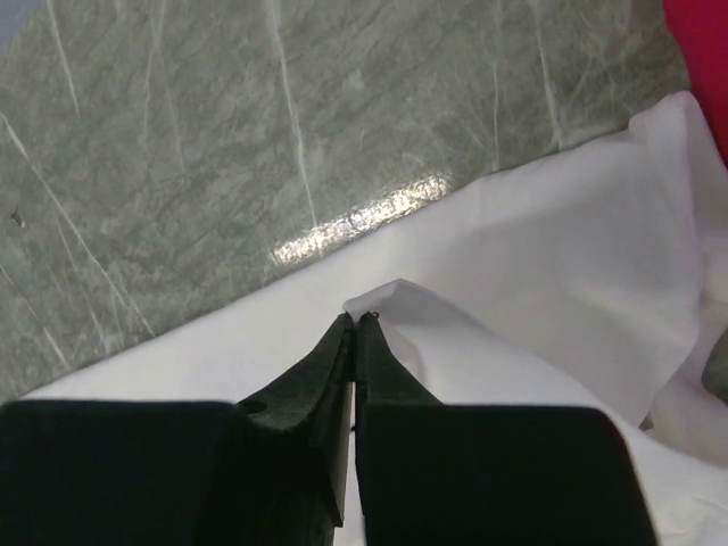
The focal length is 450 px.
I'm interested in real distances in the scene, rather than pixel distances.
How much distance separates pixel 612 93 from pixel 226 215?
0.194 m

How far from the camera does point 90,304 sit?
0.317 m

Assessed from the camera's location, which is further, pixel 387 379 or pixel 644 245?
pixel 644 245

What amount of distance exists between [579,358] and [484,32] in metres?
0.141

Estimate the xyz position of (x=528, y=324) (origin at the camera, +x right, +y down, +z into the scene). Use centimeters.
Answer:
(6.9, 2.4, 19.9)

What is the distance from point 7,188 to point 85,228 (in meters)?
0.078

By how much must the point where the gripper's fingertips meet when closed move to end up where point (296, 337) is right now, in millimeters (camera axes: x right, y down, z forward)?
(-38, 19, 101)

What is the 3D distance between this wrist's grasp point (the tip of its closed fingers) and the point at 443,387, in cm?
7.8

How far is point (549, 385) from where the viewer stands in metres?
0.197

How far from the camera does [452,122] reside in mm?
191

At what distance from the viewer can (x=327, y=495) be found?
6.5 cm

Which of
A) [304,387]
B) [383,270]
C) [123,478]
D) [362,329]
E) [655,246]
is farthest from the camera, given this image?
[383,270]

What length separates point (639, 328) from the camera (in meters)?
0.178

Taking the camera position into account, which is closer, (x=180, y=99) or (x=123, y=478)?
(x=123, y=478)

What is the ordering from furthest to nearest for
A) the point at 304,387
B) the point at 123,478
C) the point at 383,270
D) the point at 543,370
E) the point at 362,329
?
the point at 383,270 > the point at 543,370 > the point at 362,329 > the point at 304,387 > the point at 123,478

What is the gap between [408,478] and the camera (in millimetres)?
30

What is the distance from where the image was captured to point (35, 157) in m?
0.295

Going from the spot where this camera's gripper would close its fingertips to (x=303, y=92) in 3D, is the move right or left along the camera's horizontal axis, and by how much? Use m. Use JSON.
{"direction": "left", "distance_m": 0.028}

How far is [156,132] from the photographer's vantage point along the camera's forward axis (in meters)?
0.252

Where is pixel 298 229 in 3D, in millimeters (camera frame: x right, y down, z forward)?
(-39, -22, 234)

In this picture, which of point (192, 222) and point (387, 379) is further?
point (192, 222)

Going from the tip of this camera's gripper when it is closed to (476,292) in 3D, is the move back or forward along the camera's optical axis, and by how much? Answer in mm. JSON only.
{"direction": "forward", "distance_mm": 58}

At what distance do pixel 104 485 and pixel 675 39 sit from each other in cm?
20.0

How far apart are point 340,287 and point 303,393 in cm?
14.9

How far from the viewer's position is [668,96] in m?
0.148

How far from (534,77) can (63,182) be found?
11.56 inches

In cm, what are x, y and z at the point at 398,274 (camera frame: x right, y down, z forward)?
(1.2, 0.2, 21.8)
